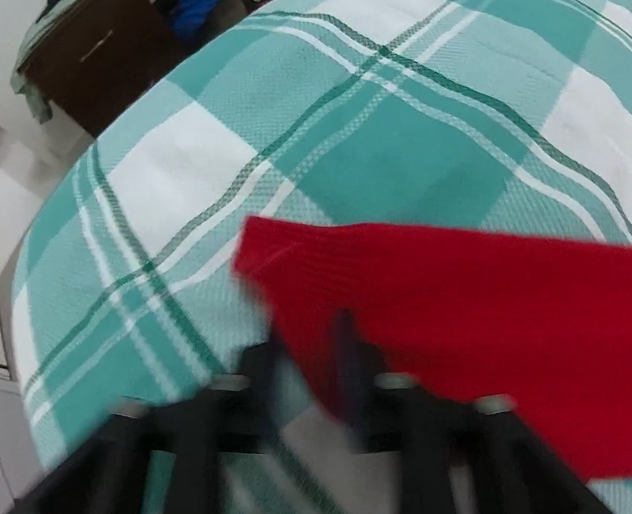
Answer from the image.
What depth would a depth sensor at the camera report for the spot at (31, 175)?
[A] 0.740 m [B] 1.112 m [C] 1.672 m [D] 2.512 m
B
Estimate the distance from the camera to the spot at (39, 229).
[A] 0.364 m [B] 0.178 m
B
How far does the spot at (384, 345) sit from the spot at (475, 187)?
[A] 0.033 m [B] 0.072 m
B
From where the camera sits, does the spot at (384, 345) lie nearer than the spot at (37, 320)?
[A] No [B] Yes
B
